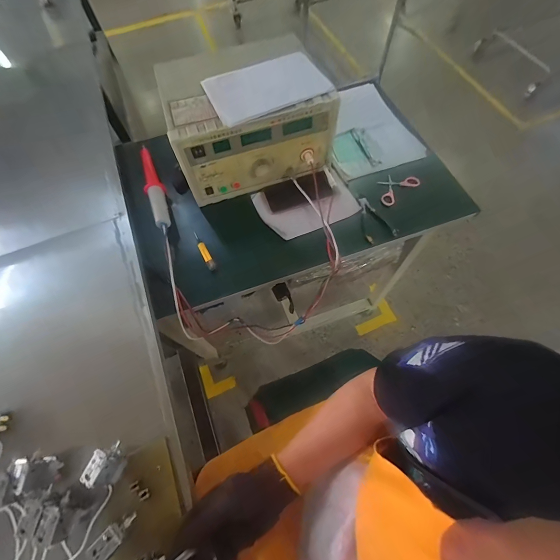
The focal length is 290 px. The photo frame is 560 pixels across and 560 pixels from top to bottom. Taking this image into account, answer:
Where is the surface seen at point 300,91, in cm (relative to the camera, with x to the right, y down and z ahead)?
(4.1, -37.5, 58.0)

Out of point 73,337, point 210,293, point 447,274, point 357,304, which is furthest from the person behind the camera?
point 447,274

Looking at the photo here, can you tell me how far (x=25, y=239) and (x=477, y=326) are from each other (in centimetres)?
263.9

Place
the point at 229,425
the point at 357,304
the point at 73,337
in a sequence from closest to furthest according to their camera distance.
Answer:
the point at 73,337 → the point at 229,425 → the point at 357,304

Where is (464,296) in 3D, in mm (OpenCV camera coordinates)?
(911, 80, 1444)

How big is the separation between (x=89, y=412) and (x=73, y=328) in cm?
17.3

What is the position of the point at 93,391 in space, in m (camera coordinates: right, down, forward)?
(-0.380, 0.227, 0.593)

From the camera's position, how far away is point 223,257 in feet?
2.689

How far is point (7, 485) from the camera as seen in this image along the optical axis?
15.10 inches

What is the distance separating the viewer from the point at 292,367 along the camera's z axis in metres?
1.283

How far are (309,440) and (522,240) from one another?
1.381 meters

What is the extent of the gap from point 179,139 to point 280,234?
0.255m

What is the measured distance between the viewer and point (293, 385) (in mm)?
1196

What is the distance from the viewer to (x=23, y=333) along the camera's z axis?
54.5 cm

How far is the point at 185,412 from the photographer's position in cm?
100.3

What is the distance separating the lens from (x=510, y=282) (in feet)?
4.785

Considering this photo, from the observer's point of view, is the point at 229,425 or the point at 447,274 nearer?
the point at 229,425

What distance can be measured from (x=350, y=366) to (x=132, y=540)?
1014mm

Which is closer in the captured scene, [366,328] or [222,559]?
[222,559]

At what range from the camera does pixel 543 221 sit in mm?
1144

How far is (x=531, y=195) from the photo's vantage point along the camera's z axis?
1.119 m

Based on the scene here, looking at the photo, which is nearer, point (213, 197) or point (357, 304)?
point (213, 197)

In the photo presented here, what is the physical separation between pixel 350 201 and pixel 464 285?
111.8 centimetres
